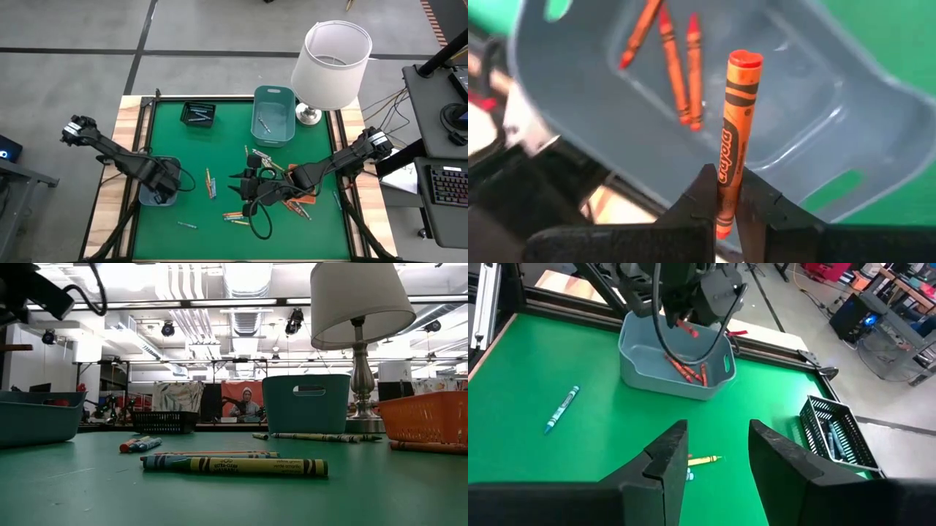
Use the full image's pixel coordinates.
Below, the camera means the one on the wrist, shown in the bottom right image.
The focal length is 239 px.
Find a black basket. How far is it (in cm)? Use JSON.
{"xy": [834, 438], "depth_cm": 50.3}
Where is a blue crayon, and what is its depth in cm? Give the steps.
Location: (561, 409)
Edge pixels: (545, 432), (578, 385)
Apparent span = √((578 - 545)² + (432 - 385)²) = 57 px
Physical span ≈ 8.8 cm
Depth = focal length · physical span / apparent span = 239 · 8.8 / 57 = 36.9 cm
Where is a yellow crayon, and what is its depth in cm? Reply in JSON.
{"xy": [703, 459], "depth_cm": 37.3}
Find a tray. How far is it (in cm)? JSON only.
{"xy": [644, 365], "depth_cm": 46.6}
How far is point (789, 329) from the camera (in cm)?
286.1
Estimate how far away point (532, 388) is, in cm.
35.7
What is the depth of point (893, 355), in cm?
302.3
